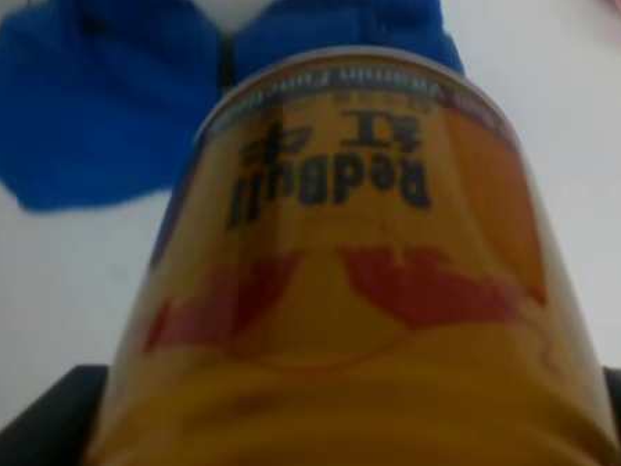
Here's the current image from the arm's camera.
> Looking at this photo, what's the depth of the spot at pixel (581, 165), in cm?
It's 30.6 centimetres away.
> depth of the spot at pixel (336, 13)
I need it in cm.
Close to 25.5 centimetres.
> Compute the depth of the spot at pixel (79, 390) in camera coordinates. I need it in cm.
10.6 centimetres, roughly.
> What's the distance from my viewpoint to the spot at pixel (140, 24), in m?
0.256 metres, roughly.
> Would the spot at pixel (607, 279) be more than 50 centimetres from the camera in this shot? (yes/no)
no
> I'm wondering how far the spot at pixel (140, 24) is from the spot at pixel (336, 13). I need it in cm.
They're about 6.0 centimetres apart.
